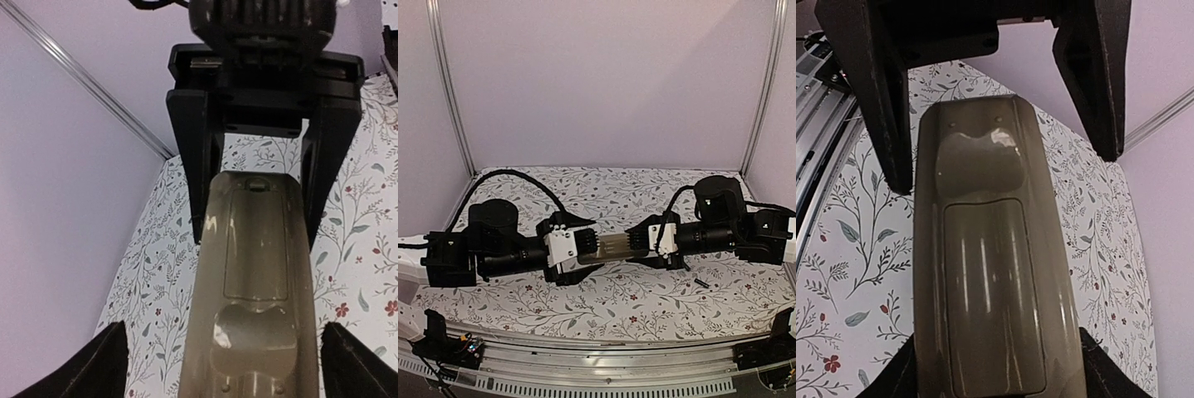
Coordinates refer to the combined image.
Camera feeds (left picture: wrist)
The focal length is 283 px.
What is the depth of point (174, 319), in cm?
47.1
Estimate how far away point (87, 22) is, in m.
0.61
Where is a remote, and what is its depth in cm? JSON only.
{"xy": [229, 365], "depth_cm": 7.7}
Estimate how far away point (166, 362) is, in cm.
42.0
